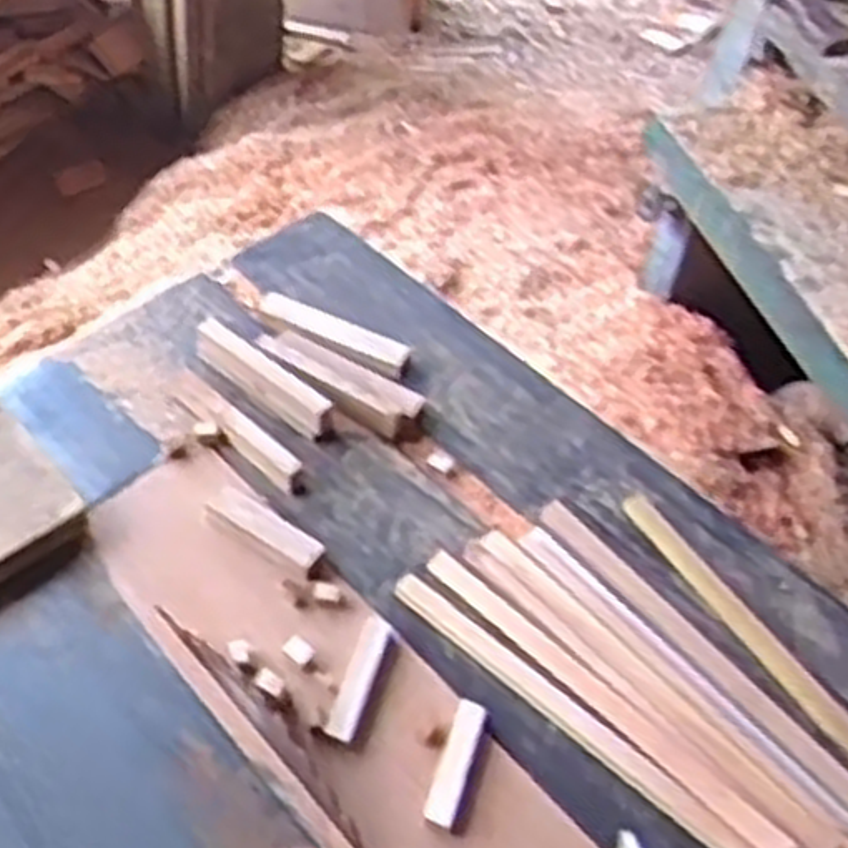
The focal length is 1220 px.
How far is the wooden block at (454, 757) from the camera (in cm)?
74.9
